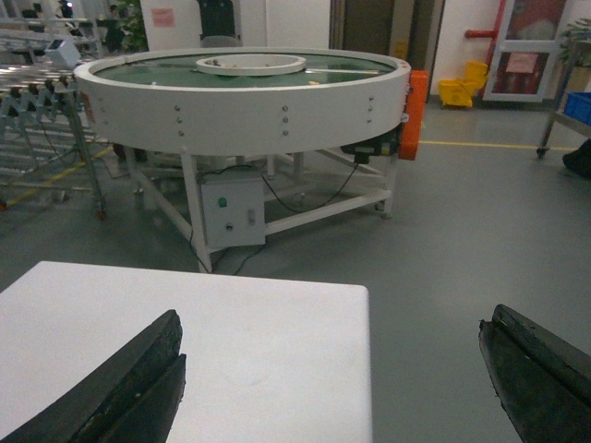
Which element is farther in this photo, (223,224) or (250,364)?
(223,224)

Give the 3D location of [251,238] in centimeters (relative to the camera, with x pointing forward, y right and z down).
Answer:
(166.0, -23.1, 3.6)

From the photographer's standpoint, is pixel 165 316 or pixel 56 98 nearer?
pixel 165 316

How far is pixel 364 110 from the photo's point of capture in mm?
1505

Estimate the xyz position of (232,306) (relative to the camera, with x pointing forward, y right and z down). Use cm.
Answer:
(46.6, -8.9, 9.6)

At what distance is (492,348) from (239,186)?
57.97 inches

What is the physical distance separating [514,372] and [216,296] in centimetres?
43.0

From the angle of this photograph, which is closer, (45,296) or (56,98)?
(45,296)

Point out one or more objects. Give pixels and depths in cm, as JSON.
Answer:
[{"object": "white table", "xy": [259, 350], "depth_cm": 40.8}, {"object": "roller conveyor", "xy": [37, 91], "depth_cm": 173.1}]

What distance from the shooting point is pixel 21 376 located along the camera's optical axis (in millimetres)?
384

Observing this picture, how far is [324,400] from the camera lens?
1.170 ft

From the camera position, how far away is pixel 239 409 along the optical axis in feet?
1.147

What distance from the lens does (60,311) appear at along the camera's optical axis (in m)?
0.466

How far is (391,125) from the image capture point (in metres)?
1.703

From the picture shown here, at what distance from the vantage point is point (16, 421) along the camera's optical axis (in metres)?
0.342

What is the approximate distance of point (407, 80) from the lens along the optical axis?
173.7 centimetres

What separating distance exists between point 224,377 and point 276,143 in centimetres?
111.9

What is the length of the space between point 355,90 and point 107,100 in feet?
3.090
